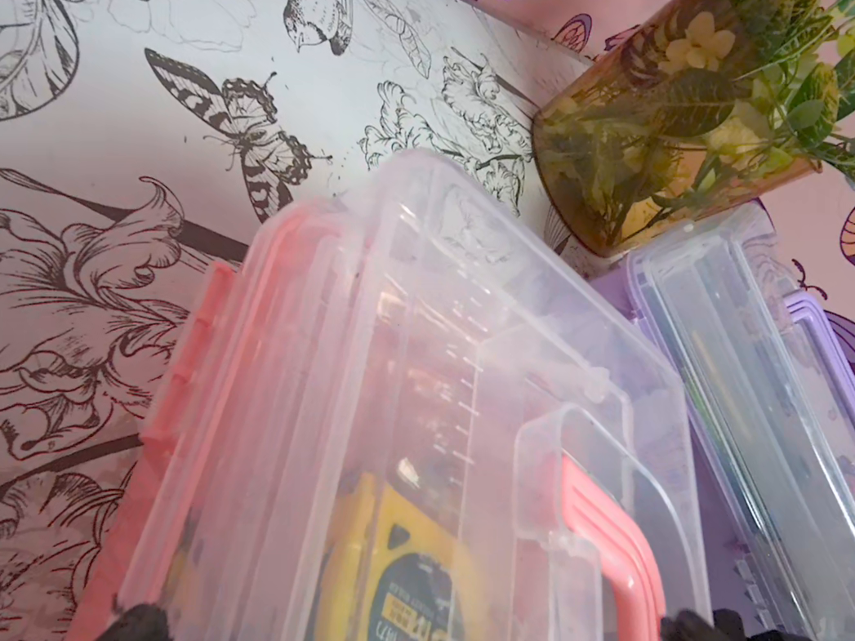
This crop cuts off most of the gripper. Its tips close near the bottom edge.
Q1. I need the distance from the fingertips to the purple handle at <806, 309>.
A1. roughly 392 millimeters

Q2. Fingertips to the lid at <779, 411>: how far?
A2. approx 319 millimeters

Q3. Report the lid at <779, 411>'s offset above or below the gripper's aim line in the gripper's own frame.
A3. down 102 millimeters

